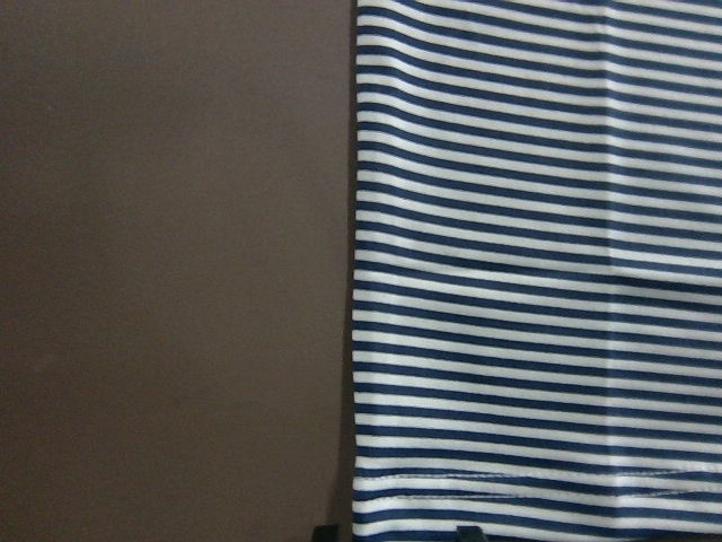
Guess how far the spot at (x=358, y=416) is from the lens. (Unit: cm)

about 17.2 cm

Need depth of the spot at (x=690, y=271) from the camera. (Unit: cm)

about 18.2 cm

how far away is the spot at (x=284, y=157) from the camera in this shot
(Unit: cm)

about 17.4 cm

